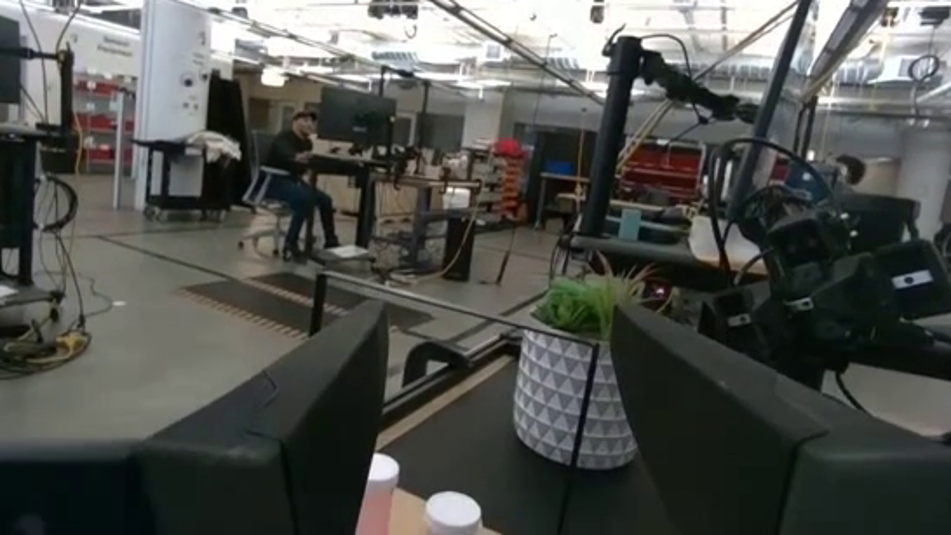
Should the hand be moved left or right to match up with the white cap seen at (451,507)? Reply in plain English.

With respect to the fingers, the white cap seen at (451,507) is located on the left.

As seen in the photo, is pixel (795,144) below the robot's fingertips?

No.

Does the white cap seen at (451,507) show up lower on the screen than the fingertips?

Yes.

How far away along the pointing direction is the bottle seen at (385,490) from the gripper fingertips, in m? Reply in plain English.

To be level with the bottle seen at (385,490), the gripper must still advance 0.143m.

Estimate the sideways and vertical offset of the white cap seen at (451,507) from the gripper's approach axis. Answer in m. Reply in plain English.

To center the white cap seen at (451,507) on the tool axis, the gripper moves 0.010m left and 0.191m down.

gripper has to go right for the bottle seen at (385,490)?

no

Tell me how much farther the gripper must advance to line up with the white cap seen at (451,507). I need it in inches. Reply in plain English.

Along where the gripper points, the separation between its tips and the white cap seen at (451,507) is 5.4in.

